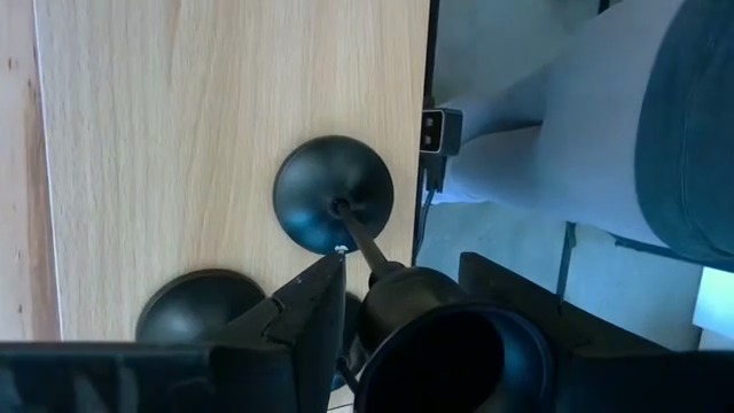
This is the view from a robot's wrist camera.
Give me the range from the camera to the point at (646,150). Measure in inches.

18.2 inches

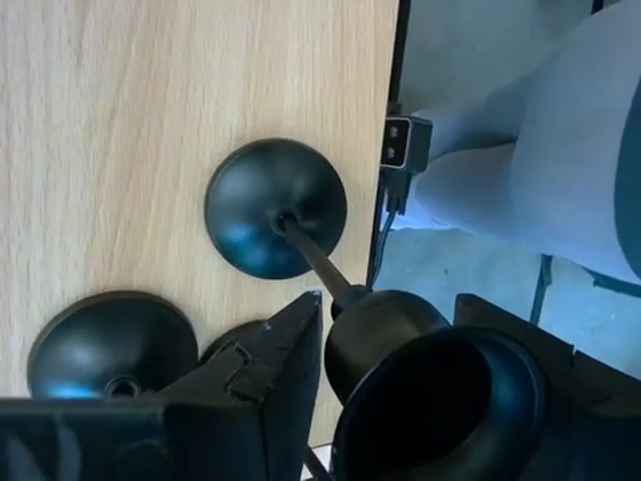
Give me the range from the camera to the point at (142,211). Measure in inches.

7.8 inches

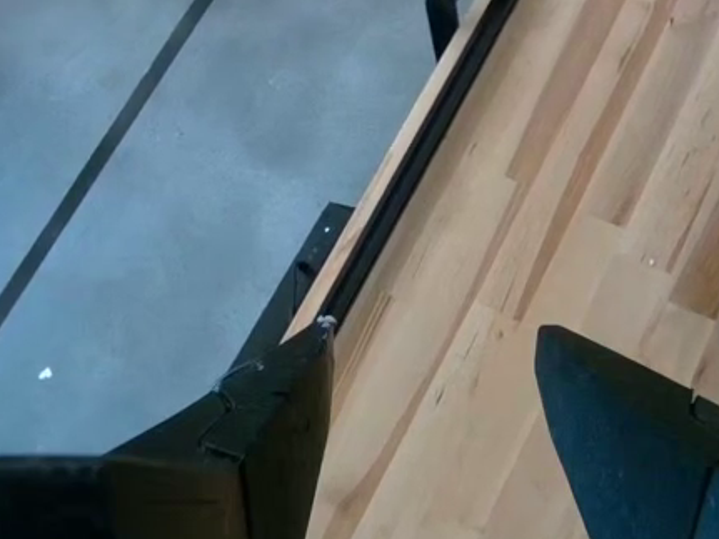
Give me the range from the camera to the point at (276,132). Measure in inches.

65.3 inches

